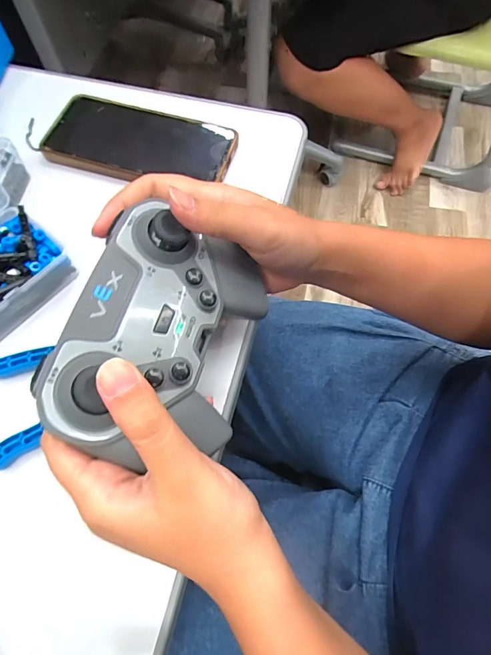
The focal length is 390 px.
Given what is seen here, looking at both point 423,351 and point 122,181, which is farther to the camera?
point 423,351

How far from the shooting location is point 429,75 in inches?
47.40

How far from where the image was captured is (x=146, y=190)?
0.755ft

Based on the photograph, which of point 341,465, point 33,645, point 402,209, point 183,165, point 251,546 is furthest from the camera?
point 402,209

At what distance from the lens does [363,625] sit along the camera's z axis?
0.324 meters

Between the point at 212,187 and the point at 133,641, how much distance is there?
0.826ft

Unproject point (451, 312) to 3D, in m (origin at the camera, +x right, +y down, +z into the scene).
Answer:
(0.165, -0.012, 0.317)

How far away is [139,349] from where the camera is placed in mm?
196

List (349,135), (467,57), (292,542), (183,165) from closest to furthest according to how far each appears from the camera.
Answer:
(183,165), (292,542), (467,57), (349,135)

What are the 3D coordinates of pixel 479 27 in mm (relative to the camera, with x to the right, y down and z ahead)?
(484, -620, 816)

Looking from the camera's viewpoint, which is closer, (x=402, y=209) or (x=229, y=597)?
(x=229, y=597)

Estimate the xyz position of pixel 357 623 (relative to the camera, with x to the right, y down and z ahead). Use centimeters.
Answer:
(9.2, 24.4, 32.6)

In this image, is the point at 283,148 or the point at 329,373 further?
the point at 329,373

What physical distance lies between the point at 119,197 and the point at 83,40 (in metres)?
1.509

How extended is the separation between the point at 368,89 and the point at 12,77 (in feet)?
2.620

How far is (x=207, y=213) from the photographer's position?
204mm

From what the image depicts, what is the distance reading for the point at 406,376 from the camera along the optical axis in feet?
1.358

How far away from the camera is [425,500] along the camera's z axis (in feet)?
0.974

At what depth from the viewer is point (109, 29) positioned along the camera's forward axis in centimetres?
131.3

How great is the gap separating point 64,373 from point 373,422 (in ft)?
1.050

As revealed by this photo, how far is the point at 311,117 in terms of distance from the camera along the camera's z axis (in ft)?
3.969

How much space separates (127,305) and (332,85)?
90.7 cm

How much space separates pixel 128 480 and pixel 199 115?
347 mm
